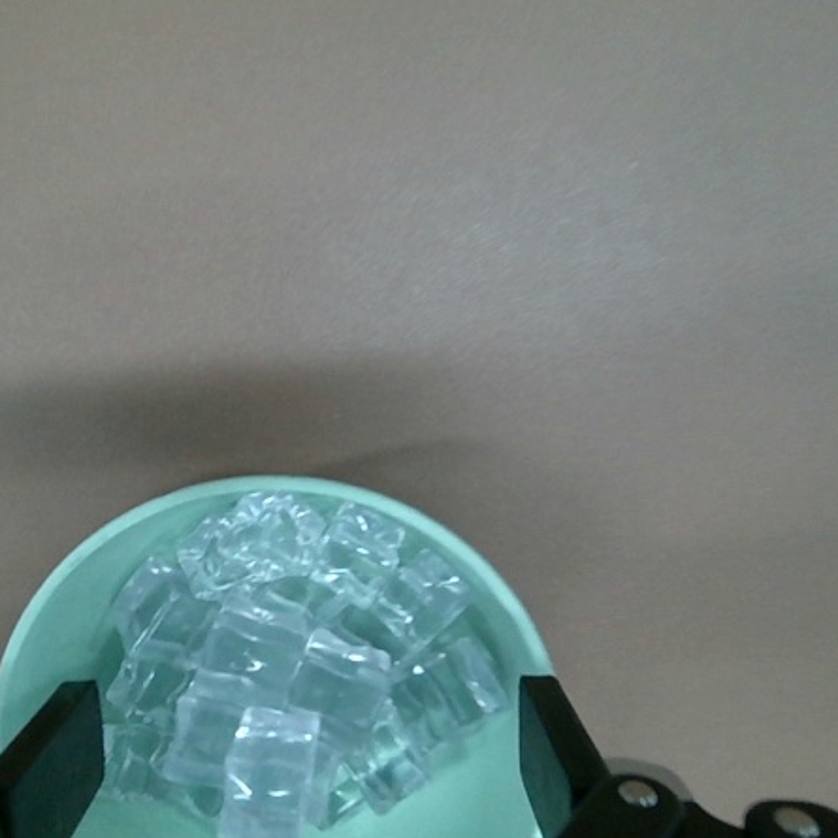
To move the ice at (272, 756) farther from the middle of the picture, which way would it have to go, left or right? left
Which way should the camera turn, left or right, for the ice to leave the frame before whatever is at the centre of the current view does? right
